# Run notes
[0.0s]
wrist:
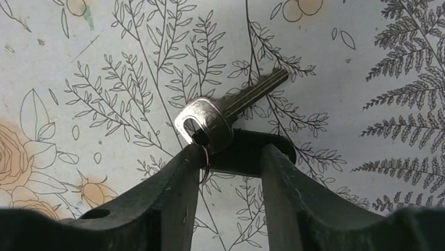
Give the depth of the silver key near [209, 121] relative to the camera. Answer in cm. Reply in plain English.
It's about 14.7 centimetres away.
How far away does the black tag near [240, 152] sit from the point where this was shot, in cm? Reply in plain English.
15.2 centimetres or so.
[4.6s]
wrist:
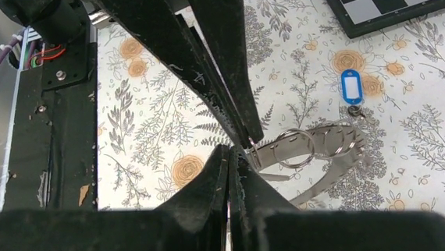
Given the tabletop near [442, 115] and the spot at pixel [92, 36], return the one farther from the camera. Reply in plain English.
The spot at pixel [92, 36] is the more distant one.
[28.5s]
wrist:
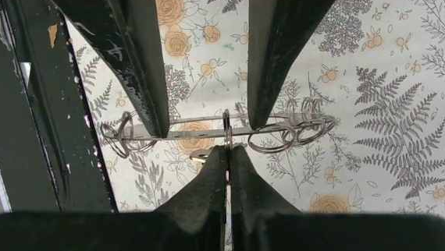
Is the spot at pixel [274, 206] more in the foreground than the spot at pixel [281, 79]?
Yes.
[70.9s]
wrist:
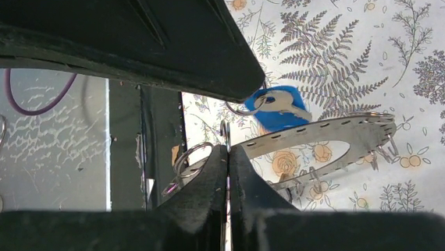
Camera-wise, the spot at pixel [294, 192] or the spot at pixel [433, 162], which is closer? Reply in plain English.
I'd say the spot at pixel [433, 162].
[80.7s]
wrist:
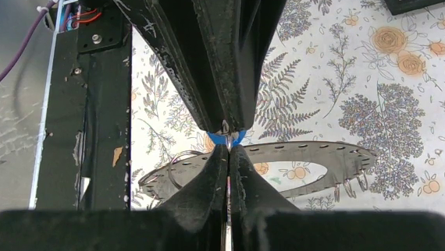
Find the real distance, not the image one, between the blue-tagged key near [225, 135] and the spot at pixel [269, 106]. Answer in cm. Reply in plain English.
Approximately 27.4 centimetres.
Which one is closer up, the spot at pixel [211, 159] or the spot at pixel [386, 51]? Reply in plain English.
The spot at pixel [211, 159] is nearer the lens.
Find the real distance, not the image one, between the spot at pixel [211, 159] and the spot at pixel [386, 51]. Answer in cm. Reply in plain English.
Roughly 35.4 centimetres.
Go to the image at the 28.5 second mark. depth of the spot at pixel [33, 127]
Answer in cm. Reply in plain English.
Close to 38.9 centimetres.
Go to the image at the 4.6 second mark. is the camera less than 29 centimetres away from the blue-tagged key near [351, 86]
No.
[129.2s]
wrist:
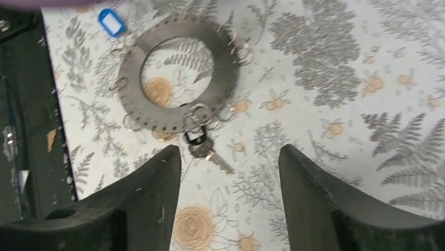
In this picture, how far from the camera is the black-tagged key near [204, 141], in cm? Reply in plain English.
About 34.3 centimetres from the camera.
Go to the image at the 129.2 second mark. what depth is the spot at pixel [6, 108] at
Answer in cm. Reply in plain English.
The camera is 41.3 centimetres from the spot at pixel [6, 108].
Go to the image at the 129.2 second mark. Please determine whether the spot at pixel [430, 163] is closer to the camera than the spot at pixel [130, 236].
No.
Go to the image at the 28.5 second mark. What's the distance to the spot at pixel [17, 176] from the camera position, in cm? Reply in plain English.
39.8 centimetres or so.
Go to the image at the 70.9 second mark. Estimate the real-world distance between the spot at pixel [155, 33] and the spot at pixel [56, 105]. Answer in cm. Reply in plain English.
About 52.4 centimetres apart.
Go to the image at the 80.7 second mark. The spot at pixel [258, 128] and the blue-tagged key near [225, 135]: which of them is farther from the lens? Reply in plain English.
The spot at pixel [258, 128] is further away.
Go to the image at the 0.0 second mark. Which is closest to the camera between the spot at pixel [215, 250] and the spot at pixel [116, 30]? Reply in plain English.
The spot at pixel [116, 30] is closer.
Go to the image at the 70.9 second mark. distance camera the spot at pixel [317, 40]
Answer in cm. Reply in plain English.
Roughly 36.1 centimetres from the viewpoint.
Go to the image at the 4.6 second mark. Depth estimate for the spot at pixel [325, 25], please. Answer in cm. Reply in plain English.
Depth: 44.4 centimetres.
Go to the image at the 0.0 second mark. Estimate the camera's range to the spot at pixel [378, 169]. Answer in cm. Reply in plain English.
Maybe 15.4 centimetres.
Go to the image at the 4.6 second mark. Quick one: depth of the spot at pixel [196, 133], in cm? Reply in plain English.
Roughly 41.7 centimetres.
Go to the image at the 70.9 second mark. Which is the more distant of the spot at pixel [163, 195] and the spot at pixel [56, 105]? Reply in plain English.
The spot at pixel [56, 105], I'd say.
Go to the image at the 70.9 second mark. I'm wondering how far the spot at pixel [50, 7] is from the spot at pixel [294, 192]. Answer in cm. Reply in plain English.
Looks like 29.1 centimetres.
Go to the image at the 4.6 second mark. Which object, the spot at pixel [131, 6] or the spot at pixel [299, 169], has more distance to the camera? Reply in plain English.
Farther: the spot at pixel [299, 169]
